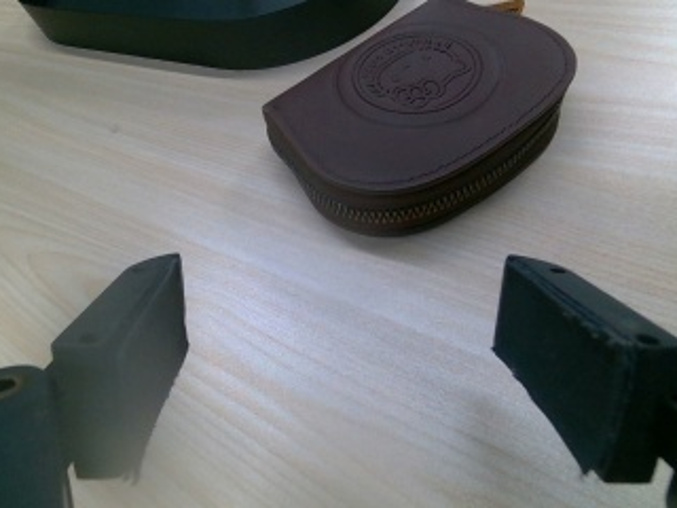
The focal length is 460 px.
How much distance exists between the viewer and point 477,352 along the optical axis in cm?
14.4

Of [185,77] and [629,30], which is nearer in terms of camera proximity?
[629,30]

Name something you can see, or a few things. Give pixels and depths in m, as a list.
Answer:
- brown zip pouch (424, 104): 0.166 m

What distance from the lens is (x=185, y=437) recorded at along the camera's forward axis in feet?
0.48

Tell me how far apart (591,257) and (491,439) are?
68mm

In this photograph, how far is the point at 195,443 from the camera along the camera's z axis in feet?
0.47

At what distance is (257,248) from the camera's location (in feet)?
0.59

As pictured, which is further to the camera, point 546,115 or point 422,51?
point 422,51

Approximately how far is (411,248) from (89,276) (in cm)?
13.4

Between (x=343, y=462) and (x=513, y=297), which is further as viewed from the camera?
(x=343, y=462)

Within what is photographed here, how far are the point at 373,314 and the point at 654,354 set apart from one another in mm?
95

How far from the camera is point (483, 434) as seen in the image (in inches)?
5.20

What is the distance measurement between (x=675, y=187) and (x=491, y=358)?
0.09 m

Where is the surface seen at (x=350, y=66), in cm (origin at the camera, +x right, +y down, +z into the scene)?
(0.4, -7.6, 18.6)

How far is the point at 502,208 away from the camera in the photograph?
17.0 cm

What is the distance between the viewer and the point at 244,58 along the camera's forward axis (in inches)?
9.39

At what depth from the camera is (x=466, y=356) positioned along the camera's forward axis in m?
0.14

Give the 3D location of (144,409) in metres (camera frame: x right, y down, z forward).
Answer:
(-0.032, 0.026, 0.074)
